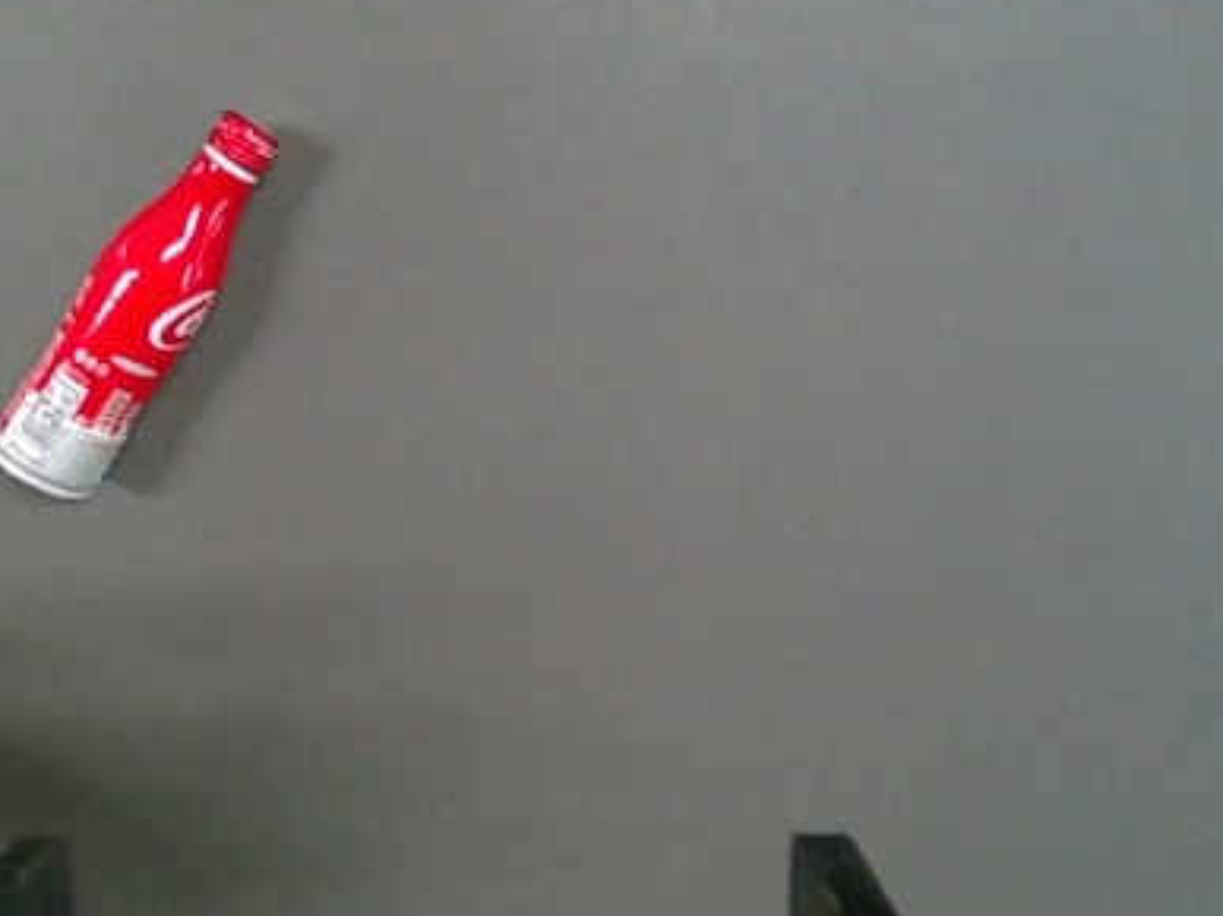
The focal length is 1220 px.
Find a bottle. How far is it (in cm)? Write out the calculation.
Pixel: (134, 320)
Edge pixels: (28, 485), (254, 124)
Size in pixels = √((254 − 28)² + (485 − 124)²) = 426 px
Physical size ≈ 19.0 cm
Depth = focal length × physical size ÷ size in pixels = 1220 × 19.0 ÷ 426 = 54.4 cm
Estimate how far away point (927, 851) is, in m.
0.619
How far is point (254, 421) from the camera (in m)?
0.583
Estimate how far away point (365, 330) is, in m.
0.576
